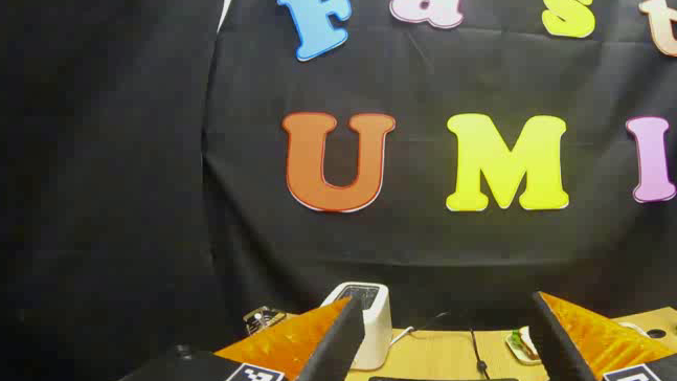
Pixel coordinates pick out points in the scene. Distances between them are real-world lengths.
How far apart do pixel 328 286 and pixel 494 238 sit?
18.61 inches

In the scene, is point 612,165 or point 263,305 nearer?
point 612,165

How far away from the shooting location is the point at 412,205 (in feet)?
2.755

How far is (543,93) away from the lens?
72.5cm

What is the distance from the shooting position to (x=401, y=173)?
847mm

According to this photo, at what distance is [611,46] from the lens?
24.76 inches

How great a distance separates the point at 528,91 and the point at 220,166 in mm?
911

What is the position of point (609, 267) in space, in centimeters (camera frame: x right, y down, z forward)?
(69.0, 26.7, 65.5)

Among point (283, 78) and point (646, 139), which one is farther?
point (283, 78)

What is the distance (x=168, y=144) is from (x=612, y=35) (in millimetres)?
1353

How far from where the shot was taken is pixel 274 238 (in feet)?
3.097

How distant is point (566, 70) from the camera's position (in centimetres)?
69.5

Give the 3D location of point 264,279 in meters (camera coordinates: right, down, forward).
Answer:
(-0.238, 0.300, 0.963)

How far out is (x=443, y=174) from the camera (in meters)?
0.814

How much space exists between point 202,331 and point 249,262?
0.316m

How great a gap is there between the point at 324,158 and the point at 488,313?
64.3 centimetres

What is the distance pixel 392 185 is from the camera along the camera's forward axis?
33.63 inches

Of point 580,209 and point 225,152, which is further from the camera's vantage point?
point 225,152

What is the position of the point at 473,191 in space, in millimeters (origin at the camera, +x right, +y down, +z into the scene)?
(338, 5, 794)

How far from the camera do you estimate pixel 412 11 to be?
82.9cm

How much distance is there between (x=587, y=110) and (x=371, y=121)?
59.1 cm
